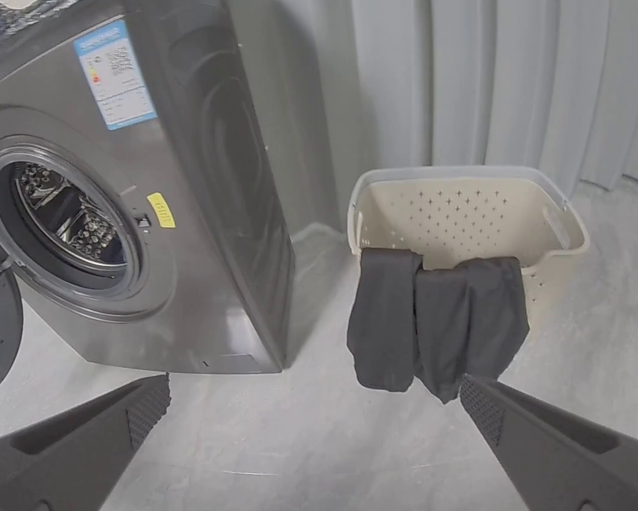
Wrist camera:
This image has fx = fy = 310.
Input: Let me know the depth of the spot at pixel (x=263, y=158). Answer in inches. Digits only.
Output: 27
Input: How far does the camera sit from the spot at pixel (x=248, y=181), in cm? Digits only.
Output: 56
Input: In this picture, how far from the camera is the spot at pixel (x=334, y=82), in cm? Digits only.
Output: 73
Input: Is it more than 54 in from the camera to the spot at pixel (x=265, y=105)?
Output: No.
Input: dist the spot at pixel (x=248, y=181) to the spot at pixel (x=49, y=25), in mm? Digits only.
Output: 400
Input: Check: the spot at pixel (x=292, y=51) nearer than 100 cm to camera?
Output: Yes.
